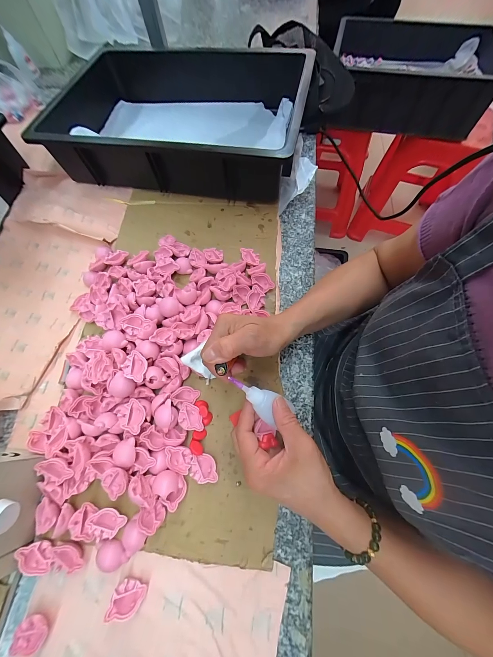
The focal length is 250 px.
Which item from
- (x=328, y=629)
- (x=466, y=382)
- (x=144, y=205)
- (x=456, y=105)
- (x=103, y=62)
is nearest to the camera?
(x=466, y=382)

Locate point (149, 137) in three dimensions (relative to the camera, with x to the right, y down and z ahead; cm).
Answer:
(-21.1, -41.5, 53.2)

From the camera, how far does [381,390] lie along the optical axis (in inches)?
9.77

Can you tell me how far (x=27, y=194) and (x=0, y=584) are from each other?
584mm

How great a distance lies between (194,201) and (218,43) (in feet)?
2.095

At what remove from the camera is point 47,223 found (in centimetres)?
43.0

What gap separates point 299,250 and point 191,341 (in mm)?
235

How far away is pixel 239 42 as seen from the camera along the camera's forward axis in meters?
0.697

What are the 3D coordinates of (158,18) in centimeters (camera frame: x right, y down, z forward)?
(-18.4, -64.7, 51.2)

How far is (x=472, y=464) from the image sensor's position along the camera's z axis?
171 millimetres

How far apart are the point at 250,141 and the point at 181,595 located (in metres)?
0.727

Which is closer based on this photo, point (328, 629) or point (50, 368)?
point (50, 368)

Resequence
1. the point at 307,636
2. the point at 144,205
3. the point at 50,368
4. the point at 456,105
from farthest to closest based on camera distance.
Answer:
the point at 456,105 > the point at 144,205 > the point at 50,368 > the point at 307,636

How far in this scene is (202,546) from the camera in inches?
10.39

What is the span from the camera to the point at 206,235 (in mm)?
424

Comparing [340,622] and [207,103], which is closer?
[207,103]

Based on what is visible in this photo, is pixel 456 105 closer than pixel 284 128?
No

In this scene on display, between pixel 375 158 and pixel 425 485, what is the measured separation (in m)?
1.614

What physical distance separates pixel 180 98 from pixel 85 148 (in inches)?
12.29

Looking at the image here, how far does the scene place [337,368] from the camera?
1.285 feet

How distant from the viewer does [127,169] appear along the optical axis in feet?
1.369

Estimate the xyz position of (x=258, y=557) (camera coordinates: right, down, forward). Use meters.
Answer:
(0.013, 0.241, 0.259)

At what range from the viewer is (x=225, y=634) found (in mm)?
240
